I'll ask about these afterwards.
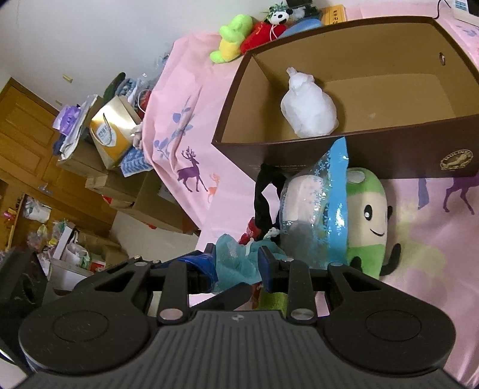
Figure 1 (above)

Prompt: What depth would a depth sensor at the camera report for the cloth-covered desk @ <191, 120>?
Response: Roughly 56.8 cm from the viewpoint.

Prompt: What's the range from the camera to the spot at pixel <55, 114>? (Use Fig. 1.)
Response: Estimated at 169.0 cm.

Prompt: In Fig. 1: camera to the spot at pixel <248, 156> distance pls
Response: It's 25.5 cm away.

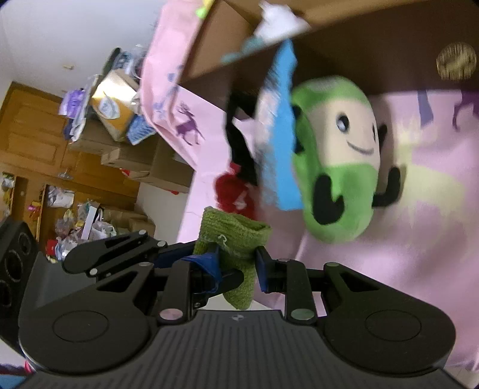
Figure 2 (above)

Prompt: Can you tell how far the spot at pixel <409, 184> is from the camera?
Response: It's about 14.8 cm away.

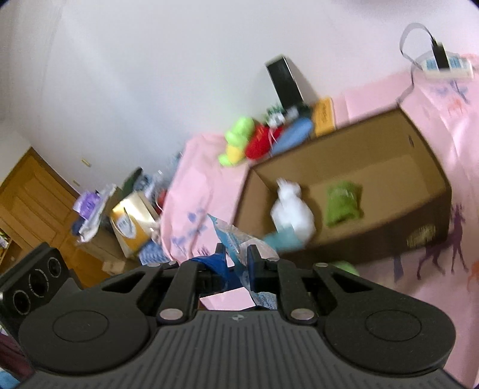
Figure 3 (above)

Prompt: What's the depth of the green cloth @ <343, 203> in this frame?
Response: About 34.6 cm from the camera.

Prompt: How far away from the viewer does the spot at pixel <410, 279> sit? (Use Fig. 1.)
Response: Roughly 17.2 cm from the viewpoint.

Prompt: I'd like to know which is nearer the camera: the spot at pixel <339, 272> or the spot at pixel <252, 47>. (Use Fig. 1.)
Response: It looks like the spot at pixel <339, 272> is nearer.

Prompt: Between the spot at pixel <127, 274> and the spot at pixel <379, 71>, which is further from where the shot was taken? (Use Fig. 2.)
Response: The spot at pixel <379, 71> is more distant.

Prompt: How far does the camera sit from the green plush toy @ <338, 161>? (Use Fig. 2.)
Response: It's 13.7 cm away.

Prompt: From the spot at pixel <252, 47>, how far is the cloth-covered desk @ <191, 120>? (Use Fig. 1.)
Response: I get 26.9 cm.

